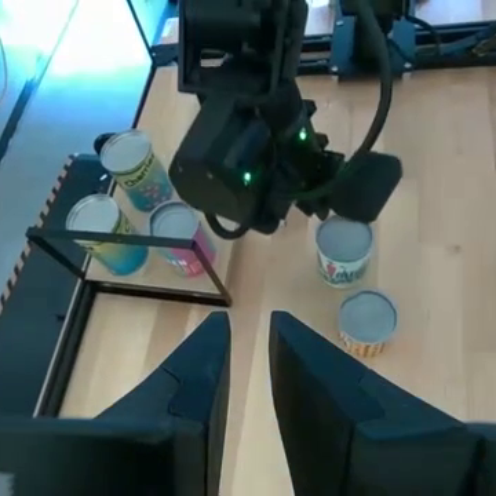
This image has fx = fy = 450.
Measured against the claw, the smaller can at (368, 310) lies right.
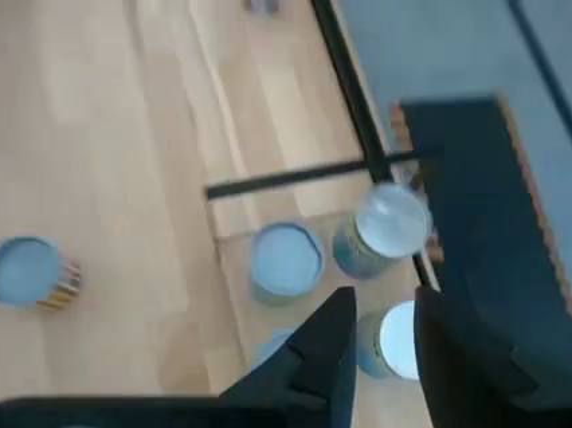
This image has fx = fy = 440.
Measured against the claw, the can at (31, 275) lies left.
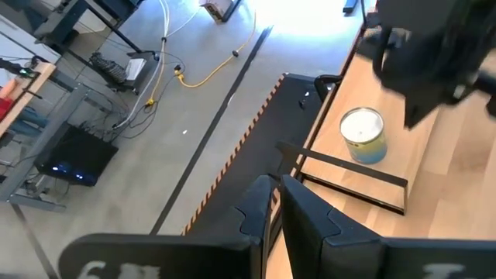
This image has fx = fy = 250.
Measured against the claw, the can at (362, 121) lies right.
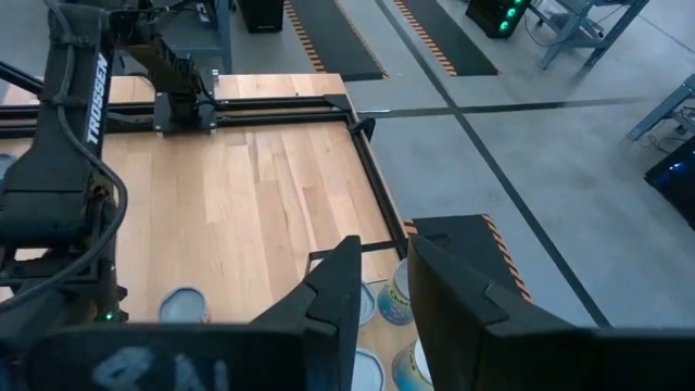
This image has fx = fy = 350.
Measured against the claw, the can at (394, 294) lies right.
